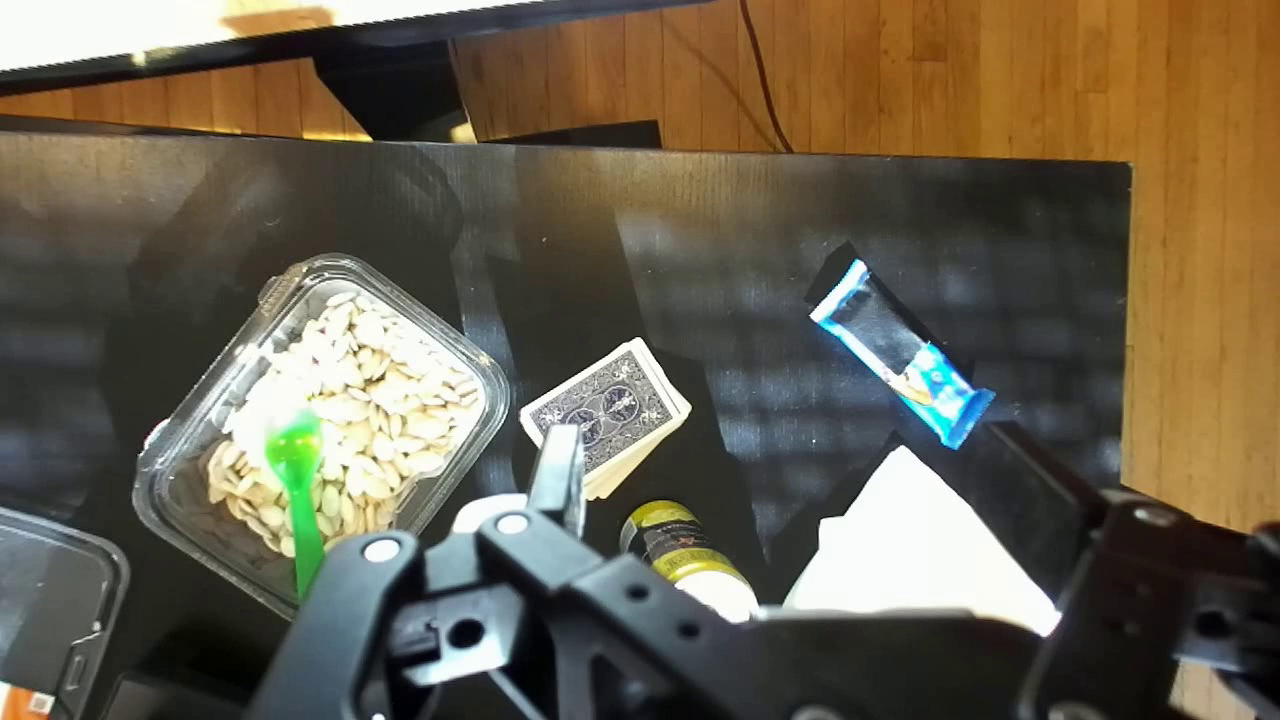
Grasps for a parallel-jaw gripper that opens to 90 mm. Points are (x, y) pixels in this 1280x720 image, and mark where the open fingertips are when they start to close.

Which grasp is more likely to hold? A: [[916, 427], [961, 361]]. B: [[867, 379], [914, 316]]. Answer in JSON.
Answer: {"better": "A", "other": "misses"}

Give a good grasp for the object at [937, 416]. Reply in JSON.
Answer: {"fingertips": [[912, 429], [968, 362]]}

